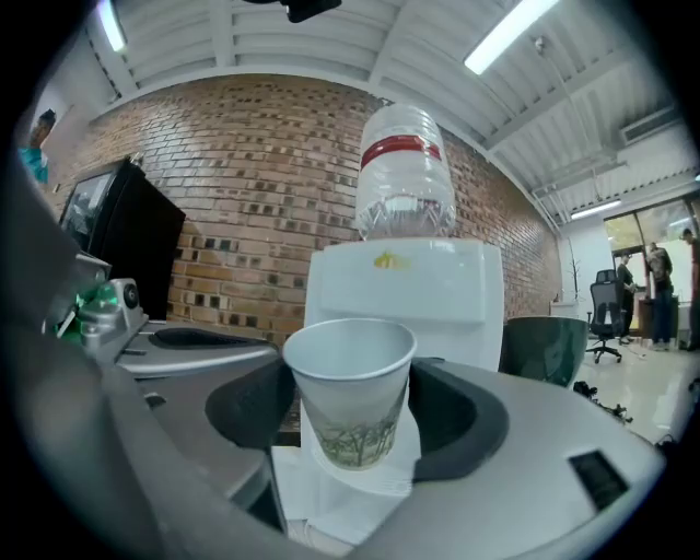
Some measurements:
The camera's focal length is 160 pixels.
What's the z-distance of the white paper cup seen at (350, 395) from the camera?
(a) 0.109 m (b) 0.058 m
b
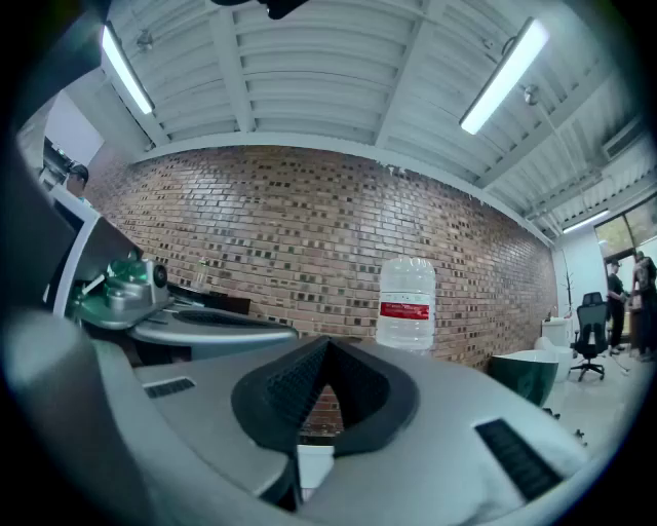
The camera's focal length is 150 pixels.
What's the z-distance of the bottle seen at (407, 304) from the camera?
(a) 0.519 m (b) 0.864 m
a
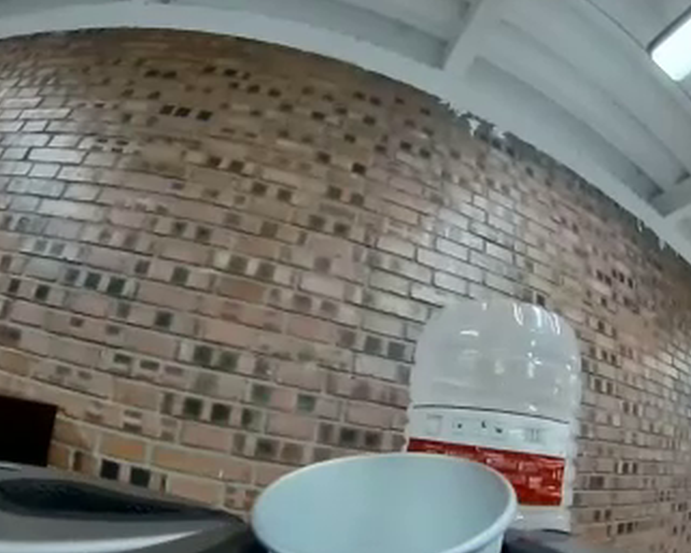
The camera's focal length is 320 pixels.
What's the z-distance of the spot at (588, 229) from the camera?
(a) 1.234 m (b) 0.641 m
a
